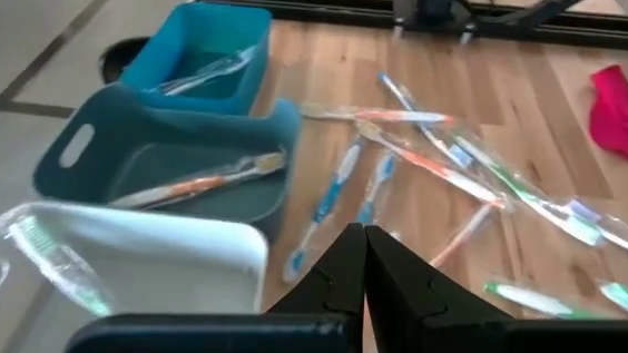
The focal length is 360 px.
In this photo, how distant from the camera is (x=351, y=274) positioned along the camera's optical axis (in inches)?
2.88

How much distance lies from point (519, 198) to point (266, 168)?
272 millimetres

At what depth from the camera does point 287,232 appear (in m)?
0.355

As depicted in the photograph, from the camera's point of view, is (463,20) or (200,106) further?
(463,20)

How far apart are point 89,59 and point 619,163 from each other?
7.638 feet

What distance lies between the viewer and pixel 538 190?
38.4 centimetres

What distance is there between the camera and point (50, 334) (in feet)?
0.959

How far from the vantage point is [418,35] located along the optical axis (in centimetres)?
58.2

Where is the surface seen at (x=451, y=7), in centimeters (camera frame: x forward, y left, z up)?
(55.9, -21.6, 26.6)

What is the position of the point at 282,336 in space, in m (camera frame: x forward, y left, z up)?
(0.035, 0.003, -0.015)

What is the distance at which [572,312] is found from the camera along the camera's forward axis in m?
0.301

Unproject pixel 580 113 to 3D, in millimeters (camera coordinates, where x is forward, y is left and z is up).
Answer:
(469, -361, 86)

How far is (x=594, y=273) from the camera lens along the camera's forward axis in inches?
12.78

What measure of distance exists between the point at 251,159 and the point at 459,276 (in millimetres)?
237

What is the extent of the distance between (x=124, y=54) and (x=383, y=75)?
33.7 centimetres

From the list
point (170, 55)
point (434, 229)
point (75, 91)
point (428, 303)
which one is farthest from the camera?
point (75, 91)

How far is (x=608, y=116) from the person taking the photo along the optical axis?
0.453m

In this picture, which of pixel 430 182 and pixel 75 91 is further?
pixel 75 91

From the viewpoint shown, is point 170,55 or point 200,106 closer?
point 200,106

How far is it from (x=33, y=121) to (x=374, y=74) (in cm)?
182.3

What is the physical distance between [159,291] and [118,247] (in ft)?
0.167

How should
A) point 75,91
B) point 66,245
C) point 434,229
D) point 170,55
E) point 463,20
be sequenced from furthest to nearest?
point 75,91 → point 463,20 → point 170,55 → point 434,229 → point 66,245

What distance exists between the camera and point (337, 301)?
0.063 m
